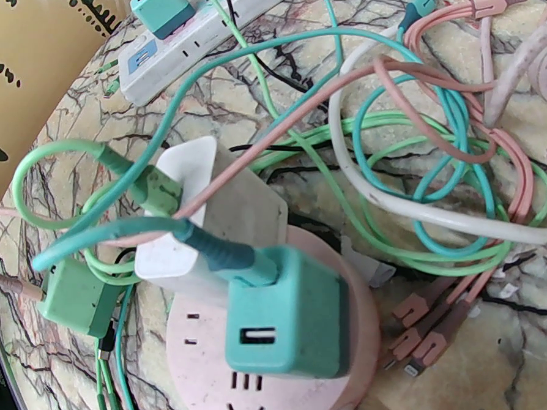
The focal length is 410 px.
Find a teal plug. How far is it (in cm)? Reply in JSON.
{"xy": [290, 325], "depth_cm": 11.4}
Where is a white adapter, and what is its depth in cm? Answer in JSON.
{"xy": [244, 212], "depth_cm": 15.2}
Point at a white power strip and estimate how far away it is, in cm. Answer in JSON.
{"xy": [152, 63], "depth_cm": 31.0}
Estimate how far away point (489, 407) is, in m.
0.14
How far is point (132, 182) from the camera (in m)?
0.12
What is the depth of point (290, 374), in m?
0.11
